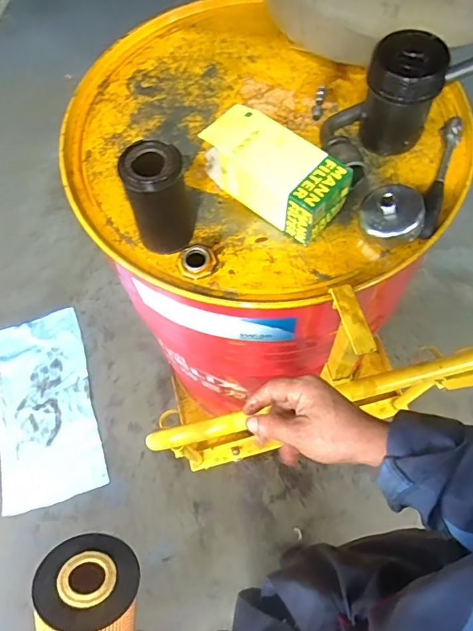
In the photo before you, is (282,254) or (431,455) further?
(282,254)

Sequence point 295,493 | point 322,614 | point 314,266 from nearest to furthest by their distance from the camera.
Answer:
point 322,614 < point 314,266 < point 295,493

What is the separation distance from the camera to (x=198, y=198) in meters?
0.64

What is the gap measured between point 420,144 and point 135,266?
0.43 meters

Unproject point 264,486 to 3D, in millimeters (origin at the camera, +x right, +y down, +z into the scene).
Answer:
(78, 484, 1337)

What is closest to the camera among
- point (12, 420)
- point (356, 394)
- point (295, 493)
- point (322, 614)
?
point (322, 614)

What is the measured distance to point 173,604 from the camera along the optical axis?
4.075 ft

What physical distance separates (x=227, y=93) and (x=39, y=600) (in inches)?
26.36

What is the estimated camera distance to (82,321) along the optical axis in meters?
1.58

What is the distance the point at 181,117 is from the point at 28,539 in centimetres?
122.1

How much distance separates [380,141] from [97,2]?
2.22m

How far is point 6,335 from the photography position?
1.56 m

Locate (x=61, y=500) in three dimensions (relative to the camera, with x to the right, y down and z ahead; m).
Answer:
(-0.501, 0.530, 1.351)

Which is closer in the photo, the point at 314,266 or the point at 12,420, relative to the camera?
the point at 314,266

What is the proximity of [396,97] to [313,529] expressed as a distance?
43.47 inches

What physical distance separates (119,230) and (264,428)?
1.076ft

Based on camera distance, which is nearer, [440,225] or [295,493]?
[440,225]

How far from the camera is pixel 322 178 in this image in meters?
0.55

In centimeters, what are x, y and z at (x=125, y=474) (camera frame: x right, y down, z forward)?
(-32.1, 45.9, 136.2)

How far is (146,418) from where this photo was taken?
4.732ft

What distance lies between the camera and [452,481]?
38.7 centimetres

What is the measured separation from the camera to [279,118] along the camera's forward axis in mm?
687

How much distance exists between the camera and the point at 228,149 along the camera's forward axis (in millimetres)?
572
